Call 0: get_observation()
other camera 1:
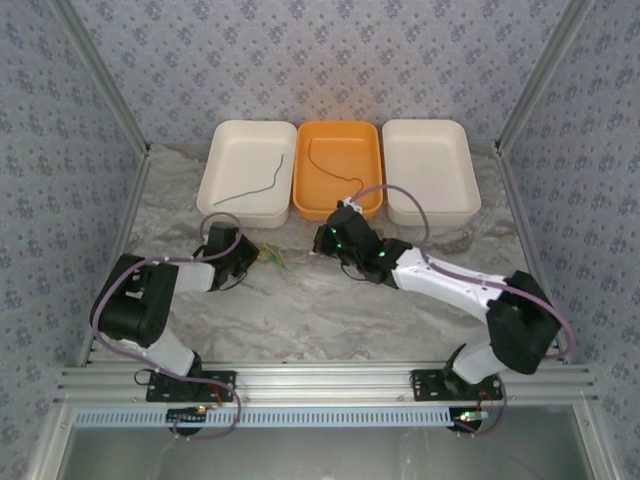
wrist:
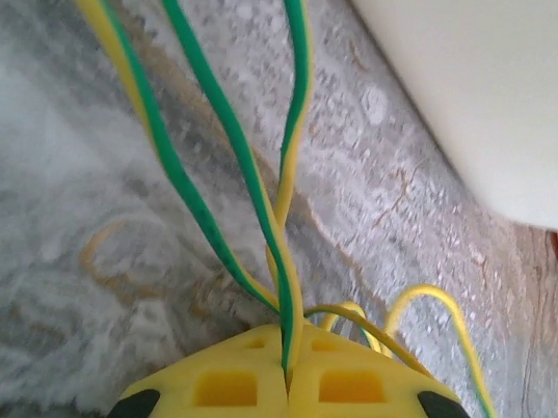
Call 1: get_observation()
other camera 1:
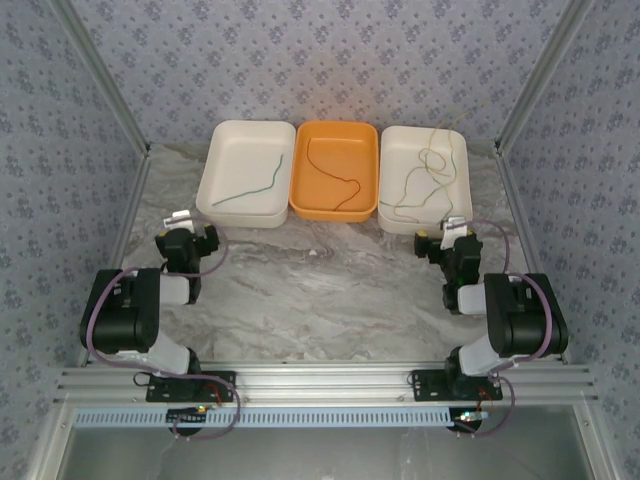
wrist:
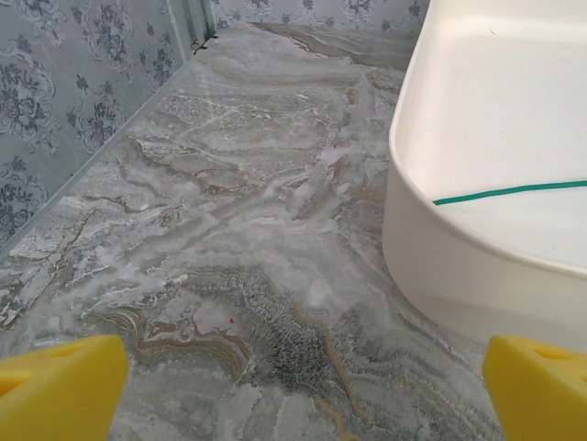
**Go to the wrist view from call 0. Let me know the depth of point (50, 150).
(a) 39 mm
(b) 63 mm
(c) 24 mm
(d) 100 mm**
b

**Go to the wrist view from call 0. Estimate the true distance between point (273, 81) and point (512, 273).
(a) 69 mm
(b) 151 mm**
b

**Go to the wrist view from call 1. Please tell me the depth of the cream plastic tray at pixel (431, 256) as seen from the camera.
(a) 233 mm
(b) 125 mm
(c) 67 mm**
b

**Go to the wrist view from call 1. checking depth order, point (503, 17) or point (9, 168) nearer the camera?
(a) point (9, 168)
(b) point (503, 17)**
a

